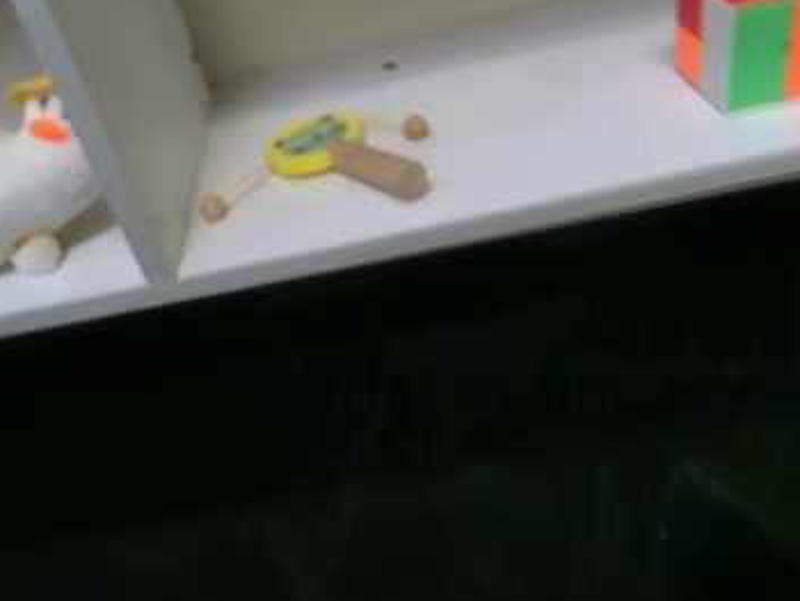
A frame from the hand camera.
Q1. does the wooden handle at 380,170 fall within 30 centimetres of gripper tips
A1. Yep.

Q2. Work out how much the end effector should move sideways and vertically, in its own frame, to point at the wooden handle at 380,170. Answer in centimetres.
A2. 2.1 centimetres right, 6.2 centimetres down.

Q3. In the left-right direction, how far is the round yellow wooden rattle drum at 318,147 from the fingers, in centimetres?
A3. 0.7 centimetres left.

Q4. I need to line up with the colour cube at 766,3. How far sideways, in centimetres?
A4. 17.3 centimetres right.

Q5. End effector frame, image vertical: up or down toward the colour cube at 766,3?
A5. Up.

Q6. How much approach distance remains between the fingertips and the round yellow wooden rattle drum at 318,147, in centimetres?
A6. Roughly 26.6 centimetres.

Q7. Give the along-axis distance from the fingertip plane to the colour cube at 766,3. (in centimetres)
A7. Roughly 23.4 centimetres.

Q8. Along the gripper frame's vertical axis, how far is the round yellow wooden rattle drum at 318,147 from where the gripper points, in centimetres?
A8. 6.5 centimetres down.

